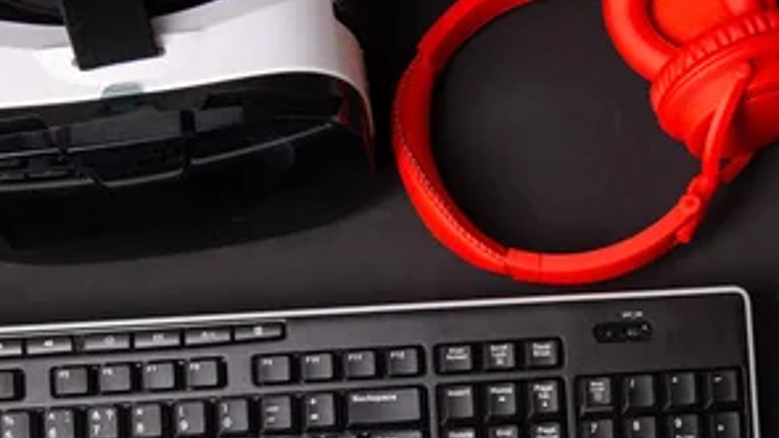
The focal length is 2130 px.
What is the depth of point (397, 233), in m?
0.976
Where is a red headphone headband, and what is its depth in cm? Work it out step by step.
Location: (434, 186)
Edge pixels: (431, 27), (640, 265)
Size in the image = sqrt((640 - 431)^2 + (265 - 27)^2) = 317 px
Actual size: about 14.3 cm
Depth = focal length * actual size / size in the image = 2130 * 14.3 / 317 = 96.1 cm
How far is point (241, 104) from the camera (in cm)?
90.4
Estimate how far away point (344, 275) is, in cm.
97.1
